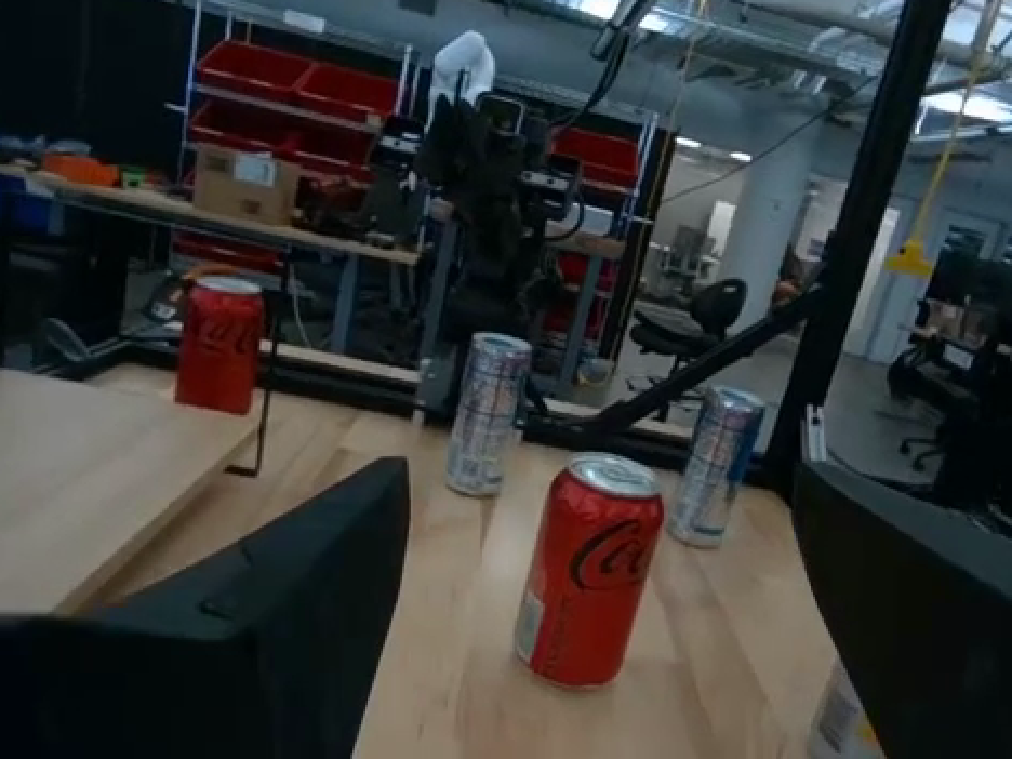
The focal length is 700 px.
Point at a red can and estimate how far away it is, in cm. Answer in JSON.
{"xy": [602, 517], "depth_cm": 36.3}
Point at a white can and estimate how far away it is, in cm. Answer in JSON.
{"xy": [833, 723], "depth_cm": 37.1}
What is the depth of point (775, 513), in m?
0.741
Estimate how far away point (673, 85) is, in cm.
483.8
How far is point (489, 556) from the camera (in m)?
0.515
